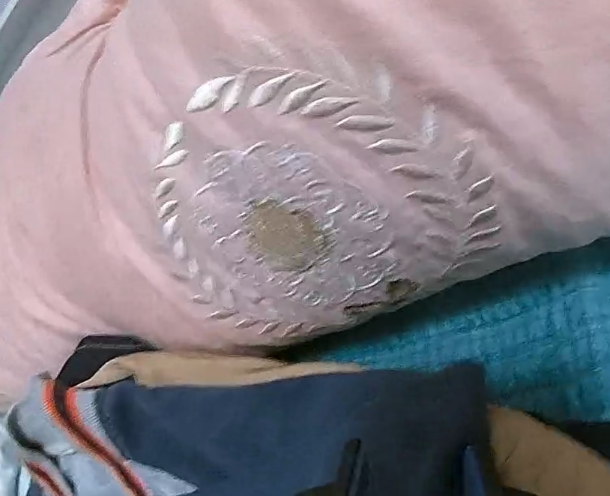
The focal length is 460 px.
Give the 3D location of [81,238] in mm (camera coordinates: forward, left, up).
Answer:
(202, 108, 9)

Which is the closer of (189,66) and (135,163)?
(189,66)

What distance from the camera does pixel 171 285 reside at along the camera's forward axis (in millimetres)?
183

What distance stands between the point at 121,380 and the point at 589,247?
21.7cm

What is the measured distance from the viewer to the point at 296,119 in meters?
0.123

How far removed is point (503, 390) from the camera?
166 millimetres

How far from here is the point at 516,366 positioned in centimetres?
16.7

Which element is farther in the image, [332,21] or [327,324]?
[327,324]

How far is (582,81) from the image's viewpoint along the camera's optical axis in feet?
0.289

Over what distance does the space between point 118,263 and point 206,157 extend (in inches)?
3.06

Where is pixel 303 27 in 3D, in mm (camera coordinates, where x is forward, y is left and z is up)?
(111, 3, 58)

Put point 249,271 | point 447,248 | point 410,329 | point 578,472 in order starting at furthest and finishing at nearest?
point 410,329, point 249,271, point 447,248, point 578,472

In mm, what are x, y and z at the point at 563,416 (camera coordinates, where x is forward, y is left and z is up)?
(143, -95, -61)

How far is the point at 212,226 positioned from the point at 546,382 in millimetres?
139

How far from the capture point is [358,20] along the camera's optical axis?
10.3 centimetres

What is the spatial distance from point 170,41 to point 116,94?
0.044 m

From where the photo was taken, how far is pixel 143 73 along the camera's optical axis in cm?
16.0

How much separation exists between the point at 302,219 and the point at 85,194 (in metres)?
0.115

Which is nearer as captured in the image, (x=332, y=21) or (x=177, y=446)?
(x=332, y=21)

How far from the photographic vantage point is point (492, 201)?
0.118 meters

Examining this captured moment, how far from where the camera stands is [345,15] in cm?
10.4

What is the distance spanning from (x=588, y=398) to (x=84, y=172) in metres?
0.233

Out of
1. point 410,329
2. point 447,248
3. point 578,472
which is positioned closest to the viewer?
point 578,472
